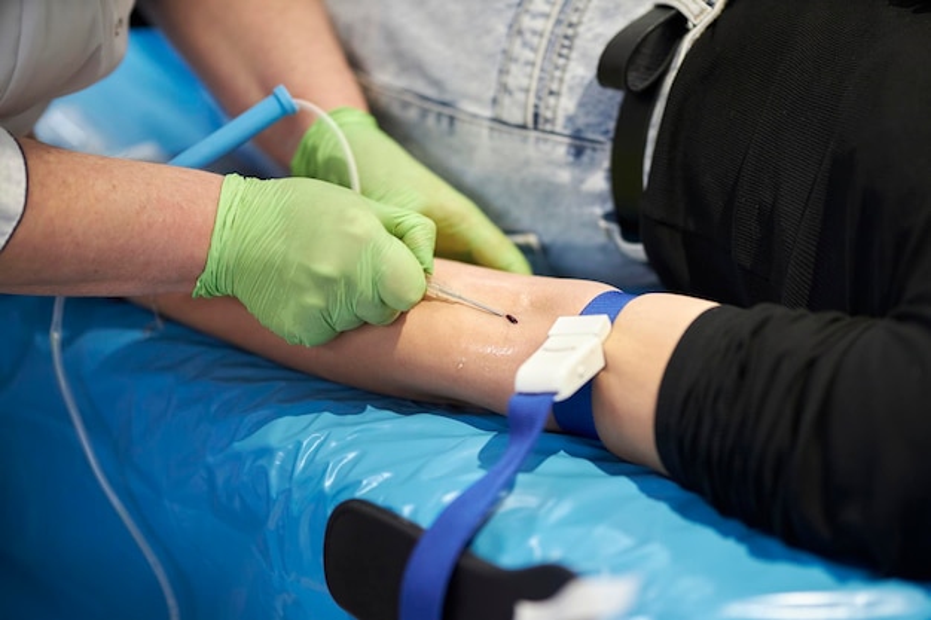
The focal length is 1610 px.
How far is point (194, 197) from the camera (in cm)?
86.7
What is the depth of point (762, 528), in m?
0.748
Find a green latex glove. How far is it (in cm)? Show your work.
Location: (316, 257)
Endpoints: (211, 243), (432, 269)
Size in the image = √((432 - 211)² + (269 - 243)²) = 223 px
True size ≈ 11.9 cm
Distance = focal length · true size / size in the image = 1610 · 11.9 / 223 = 85.9 cm
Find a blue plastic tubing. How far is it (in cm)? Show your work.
Location: (238, 130)
Endpoints: (177, 165), (290, 97)
Size in the image = √((290 - 177)² + (165 - 97)²) = 132 px
True size ≈ 8.1 cm
Distance = focal length · true size / size in the image = 1610 · 8.1 / 132 = 98.8 cm
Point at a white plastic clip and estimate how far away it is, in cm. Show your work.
Location: (565, 357)
Endpoints: (521, 393), (609, 318)
Size in the image = √((609 - 521)² + (393 - 318)²) = 116 px
True size ≈ 5.5 cm
Distance = focal length · true size / size in the image = 1610 · 5.5 / 116 = 76.3 cm
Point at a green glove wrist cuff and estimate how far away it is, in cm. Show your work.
Location: (219, 243)
Endpoints: (208, 296), (234, 174)
Size in the image = √((234 - 208)² + (296 - 174)²) = 125 px
True size ≈ 6.8 cm
Distance = focal length · true size / size in the image = 1610 · 6.8 / 125 = 87.6 cm
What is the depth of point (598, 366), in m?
0.783
